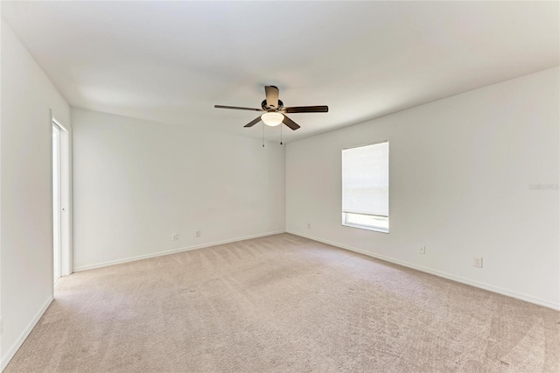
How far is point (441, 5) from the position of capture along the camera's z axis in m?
1.43

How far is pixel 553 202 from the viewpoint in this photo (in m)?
2.22

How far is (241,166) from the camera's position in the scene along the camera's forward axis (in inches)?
198

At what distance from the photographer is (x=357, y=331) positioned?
1.87 metres

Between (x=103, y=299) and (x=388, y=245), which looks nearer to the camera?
(x=103, y=299)

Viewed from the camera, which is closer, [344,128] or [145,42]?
[145,42]

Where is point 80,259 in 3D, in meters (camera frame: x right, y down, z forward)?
(-3.05, 1.12, 3.30)

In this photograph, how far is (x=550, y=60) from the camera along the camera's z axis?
2.08 meters

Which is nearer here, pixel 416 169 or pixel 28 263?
pixel 28 263

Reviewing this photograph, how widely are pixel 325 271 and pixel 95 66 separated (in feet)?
11.8

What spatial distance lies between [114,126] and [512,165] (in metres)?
5.52

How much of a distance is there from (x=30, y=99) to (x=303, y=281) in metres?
3.40

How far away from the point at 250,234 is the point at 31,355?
3.76 meters

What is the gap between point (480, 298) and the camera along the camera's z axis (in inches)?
94.3

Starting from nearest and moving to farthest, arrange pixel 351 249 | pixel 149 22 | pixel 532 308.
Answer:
pixel 149 22, pixel 532 308, pixel 351 249

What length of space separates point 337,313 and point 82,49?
3327 mm

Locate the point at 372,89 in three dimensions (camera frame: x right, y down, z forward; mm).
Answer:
(1127, -1180, 2641)

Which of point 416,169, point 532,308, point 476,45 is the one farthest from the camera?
point 416,169

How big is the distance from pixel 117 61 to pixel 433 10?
2.62 m

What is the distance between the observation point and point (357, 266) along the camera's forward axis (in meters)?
3.35

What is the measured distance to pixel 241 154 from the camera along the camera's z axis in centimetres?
500

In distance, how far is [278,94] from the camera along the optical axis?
8.53ft

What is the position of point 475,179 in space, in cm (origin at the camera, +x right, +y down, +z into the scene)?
(243, -8, 269)
